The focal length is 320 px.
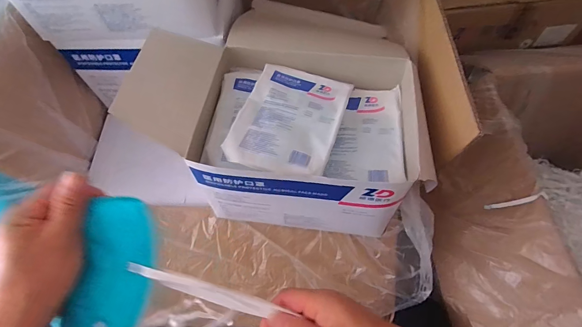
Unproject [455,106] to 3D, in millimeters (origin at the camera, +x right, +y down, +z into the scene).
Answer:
(197, -68, 385)

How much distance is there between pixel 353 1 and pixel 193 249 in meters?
0.532

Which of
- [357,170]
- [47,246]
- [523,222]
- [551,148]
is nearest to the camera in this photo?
[47,246]

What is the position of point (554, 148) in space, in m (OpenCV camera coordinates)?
(0.721, -0.040, 0.880)

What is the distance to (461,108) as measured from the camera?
0.376m

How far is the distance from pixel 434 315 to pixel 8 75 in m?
0.769

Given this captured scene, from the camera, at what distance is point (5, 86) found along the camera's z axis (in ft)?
1.371

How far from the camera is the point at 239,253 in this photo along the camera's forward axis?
0.519 metres

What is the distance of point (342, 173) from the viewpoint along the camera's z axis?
0.403 metres

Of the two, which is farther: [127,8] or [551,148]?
[551,148]

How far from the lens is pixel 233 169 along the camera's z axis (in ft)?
1.217

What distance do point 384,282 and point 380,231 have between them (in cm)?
10.9

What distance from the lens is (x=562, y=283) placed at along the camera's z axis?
17.84 inches

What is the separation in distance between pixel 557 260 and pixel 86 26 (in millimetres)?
756

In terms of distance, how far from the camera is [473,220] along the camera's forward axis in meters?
0.552

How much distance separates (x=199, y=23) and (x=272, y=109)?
0.166 metres

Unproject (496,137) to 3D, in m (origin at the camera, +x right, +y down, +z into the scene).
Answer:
(0.360, -0.046, 0.564)

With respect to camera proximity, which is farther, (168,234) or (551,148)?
(551,148)

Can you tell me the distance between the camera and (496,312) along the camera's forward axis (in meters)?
0.502

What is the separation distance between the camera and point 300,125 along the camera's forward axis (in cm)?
41.3

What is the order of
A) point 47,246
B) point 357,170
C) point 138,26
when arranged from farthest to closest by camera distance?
point 138,26, point 357,170, point 47,246

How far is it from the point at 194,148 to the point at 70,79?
1.003ft

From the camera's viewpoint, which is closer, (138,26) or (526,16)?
(138,26)
